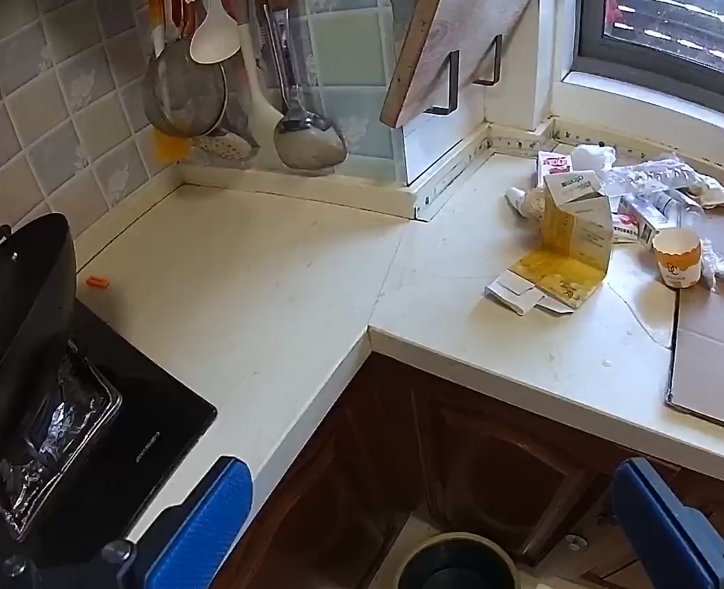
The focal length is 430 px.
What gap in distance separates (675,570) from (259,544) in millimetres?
445

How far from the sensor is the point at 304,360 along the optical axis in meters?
0.415

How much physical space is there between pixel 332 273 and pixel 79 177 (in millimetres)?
506

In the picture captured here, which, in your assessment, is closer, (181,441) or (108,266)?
(181,441)

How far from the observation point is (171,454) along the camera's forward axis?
1.155 ft

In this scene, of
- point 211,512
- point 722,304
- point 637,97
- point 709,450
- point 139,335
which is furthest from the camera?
point 637,97

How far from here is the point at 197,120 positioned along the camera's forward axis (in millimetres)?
564

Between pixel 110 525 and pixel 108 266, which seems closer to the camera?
pixel 110 525

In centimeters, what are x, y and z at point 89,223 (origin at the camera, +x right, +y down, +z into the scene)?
(-49.1, -13.8, 65.0)

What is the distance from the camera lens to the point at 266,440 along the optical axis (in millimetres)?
357

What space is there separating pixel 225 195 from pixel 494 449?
1.913 ft

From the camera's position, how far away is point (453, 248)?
50.1cm

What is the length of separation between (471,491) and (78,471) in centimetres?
55.9

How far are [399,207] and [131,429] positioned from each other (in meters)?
0.416

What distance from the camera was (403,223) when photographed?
1.812 feet

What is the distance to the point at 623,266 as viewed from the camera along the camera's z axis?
438 millimetres

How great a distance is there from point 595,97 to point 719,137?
237 millimetres

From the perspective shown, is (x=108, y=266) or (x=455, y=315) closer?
(x=455, y=315)

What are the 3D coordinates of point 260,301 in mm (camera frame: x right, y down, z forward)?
(-118, 6, 490)

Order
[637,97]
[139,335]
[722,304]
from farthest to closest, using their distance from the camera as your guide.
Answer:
[637,97]
[139,335]
[722,304]

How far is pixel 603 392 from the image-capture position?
0.328 meters

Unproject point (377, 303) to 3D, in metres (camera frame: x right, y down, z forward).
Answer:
(0.017, 0.009, 0.455)

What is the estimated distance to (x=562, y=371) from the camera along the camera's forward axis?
0.353 m
